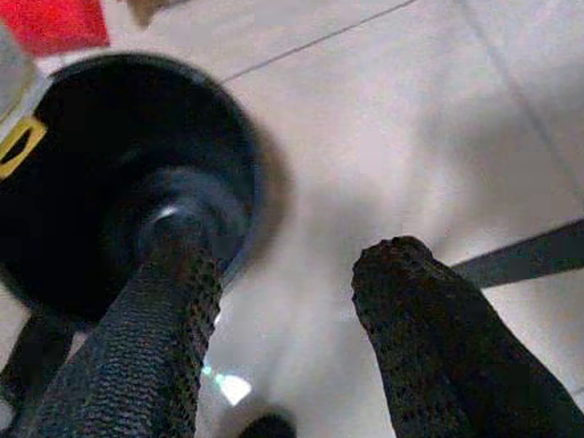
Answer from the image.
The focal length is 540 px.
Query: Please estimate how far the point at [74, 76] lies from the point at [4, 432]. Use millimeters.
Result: 374 millimeters.
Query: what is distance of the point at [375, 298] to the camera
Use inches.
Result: 3.6 inches.
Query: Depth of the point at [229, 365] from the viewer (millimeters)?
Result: 644 millimeters.
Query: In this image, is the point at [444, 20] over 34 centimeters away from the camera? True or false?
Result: True.
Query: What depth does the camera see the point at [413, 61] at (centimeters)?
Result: 71.5 centimeters.
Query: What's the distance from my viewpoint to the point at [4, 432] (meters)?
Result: 0.540 meters.
